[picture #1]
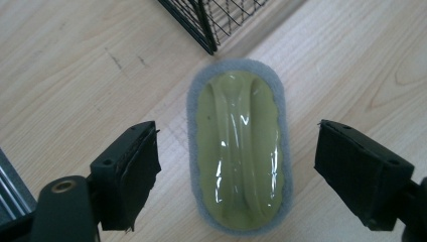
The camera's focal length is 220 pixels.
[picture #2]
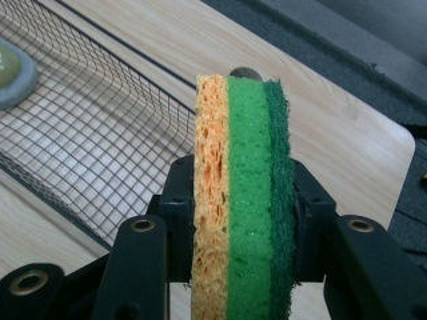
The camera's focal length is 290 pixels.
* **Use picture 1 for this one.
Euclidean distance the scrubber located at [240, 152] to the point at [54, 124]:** 19 cm
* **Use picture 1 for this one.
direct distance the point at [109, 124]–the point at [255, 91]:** 14 cm
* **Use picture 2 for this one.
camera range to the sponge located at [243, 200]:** 7 cm
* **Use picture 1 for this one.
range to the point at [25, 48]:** 23 cm
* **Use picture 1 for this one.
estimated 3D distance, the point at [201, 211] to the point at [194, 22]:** 17 cm
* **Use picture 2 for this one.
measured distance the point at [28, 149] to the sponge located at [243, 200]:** 32 cm
